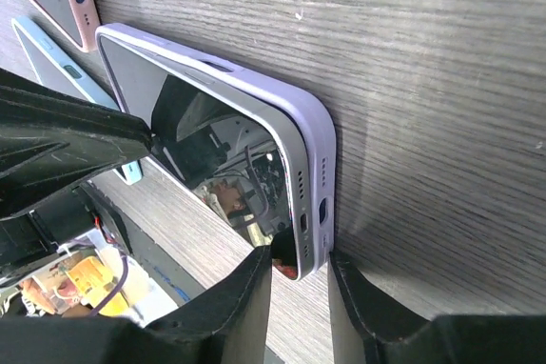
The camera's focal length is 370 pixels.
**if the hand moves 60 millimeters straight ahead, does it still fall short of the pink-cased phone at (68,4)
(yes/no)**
yes

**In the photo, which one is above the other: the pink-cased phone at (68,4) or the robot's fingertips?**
the pink-cased phone at (68,4)

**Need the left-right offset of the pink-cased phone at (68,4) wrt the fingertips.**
left 117 millimeters

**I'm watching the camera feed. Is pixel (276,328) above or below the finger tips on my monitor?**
below

